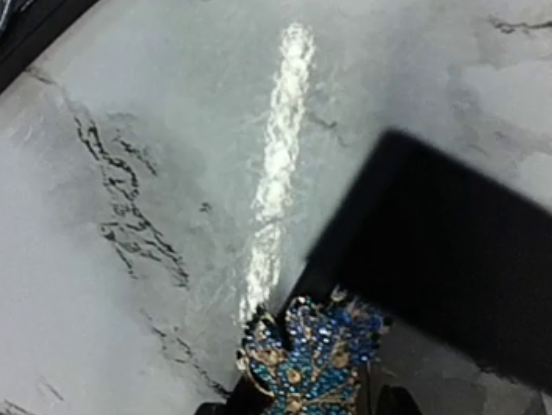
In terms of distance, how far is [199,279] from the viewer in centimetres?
10.9

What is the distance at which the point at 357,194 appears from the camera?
0.341ft

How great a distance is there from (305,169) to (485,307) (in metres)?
0.045

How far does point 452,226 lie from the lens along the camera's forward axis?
0.330 ft

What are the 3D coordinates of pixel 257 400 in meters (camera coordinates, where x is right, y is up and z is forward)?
(-0.004, -0.039, 0.104)

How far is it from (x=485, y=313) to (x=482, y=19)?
59mm

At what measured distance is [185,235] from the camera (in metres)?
0.109

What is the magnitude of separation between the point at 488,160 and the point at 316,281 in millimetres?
41

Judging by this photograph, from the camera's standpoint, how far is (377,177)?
0.338 feet

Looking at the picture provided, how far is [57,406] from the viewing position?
11.6cm

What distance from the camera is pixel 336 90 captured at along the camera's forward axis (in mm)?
103

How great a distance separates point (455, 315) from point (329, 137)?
4.3 centimetres

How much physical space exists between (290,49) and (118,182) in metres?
0.045

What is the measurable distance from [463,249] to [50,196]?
0.088m

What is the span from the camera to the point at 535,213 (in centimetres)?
9.9

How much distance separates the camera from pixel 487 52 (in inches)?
3.89

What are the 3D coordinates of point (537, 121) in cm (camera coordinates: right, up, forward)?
(5.2, 1.6, 9.8)

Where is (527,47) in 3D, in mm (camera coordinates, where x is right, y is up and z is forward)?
(51, 31, 97)
